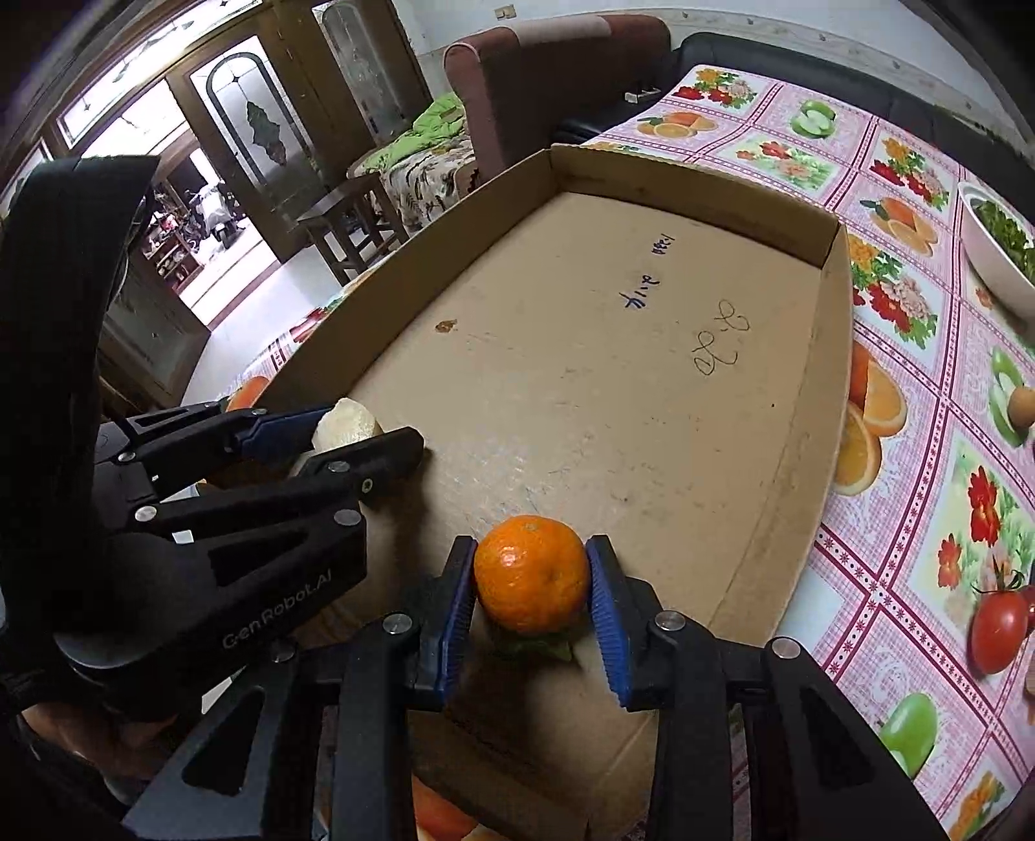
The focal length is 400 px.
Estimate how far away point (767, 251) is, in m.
0.184
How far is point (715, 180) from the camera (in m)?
0.178
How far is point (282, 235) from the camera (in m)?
2.168
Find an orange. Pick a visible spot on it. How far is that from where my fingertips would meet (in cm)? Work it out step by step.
Where the fingertips would meet: at (531, 554), depth ≈ 12.9 cm
Orange: at (530, 565), depth ≈ 10.1 cm
Forward = object depth − fingertip depth = 10.1 − 12.9 = -2.8 cm
Right of the fingertips ≈ -0.1 cm
Down from the fingertips ≈ -0.5 cm
Total distance = √(forward² + right² + down²) = √((-2.8)² + (-0.1)² + (-0.5)²) = 2.8 cm
